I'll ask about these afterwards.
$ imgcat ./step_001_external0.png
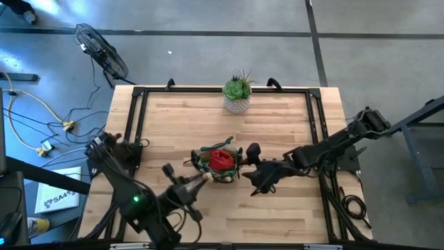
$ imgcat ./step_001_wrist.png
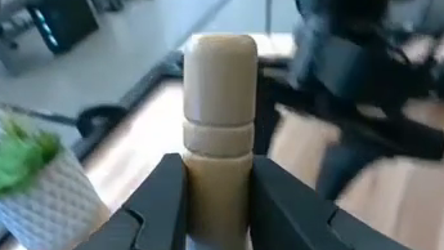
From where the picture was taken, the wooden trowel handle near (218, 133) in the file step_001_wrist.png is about 8.9 centimeters away.
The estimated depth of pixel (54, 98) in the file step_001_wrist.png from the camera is 294.5 centimeters.
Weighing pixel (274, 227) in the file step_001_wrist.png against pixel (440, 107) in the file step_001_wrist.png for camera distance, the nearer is pixel (274, 227) in the file step_001_wrist.png.
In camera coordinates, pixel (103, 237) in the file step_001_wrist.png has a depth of 6.3 centimeters.
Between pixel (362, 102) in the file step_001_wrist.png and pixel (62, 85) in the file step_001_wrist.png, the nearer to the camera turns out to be pixel (362, 102) in the file step_001_wrist.png.
